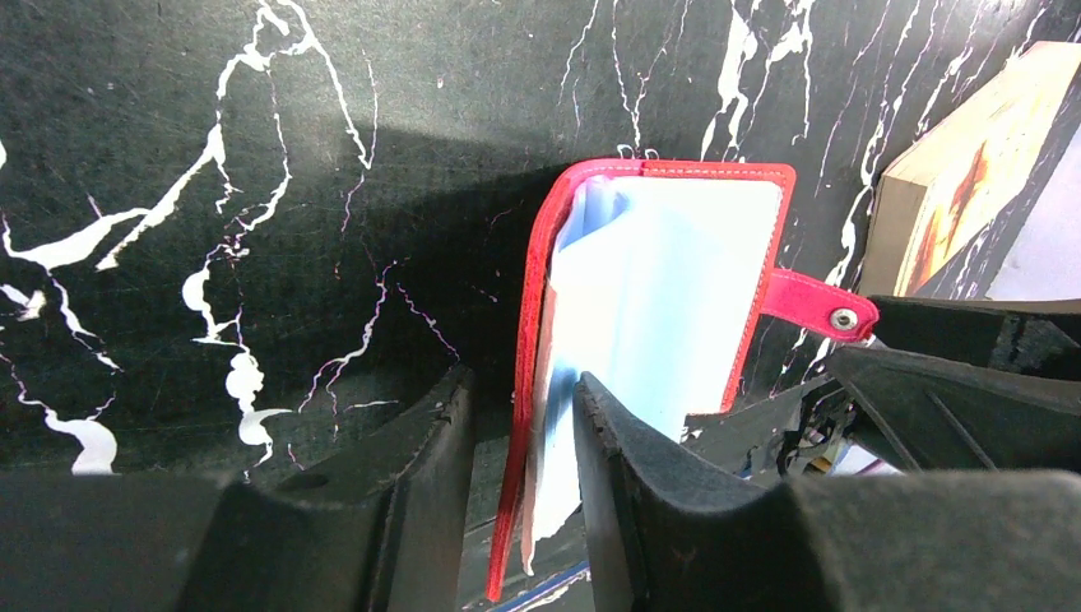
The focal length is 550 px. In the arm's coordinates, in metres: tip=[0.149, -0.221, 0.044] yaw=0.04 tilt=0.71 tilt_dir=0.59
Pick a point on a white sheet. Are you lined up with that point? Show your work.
White sheet: at (662, 241)
Where the gripper would land if lowered vertically: (521, 376)
Offset right in the picture ≈ 0.057 m
Offset up in the picture ≈ 0.024 m
Picture right, in the arm's axes = (cos(yaw), sin(yaw)) = (cos(0.04), sin(0.04)) = (0.999, 0.040)
Picture up, in the arm's axes = (-sin(yaw), cos(yaw)) = (-0.040, 0.999)
Move = offset right * picture right + offset up * picture up = 0.057 * (0.999, 0.040) + 0.024 * (-0.040, 0.999) = (0.056, 0.026) m
New position = tip + move = (0.149, -0.221) + (0.056, 0.026) = (0.205, -0.195) m
Distance to move = sqrt(0.056^2 + 0.026^2) = 0.062 m
Lined up (within 0.02 m)? 0.062 >= 0.02, so no
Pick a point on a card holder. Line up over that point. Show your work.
Card holder: at (654, 283)
Where the gripper would land if lowered vertically: (521, 376)
Offset right in the picture ≈ 0.053 m
Offset up in the picture ≈ 0.010 m
Picture right, in the arm's axes = (cos(yaw), sin(yaw)) = (cos(0.04), sin(0.04)) = (0.999, 0.040)
Picture up, in the arm's axes = (-sin(yaw), cos(yaw)) = (-0.040, 0.999)
Move = offset right * picture right + offset up * picture up = 0.053 * (0.999, 0.040) + 0.010 * (-0.040, 0.999) = (0.053, 0.012) m
New position = tip + move = (0.149, -0.221) + (0.053, 0.012) = (0.202, -0.209) m
Distance to move = sqrt(0.053^2 + 0.012^2) = 0.054 m
Already lined up (within 0.02 m)? 0.054 >= 0.02, so no
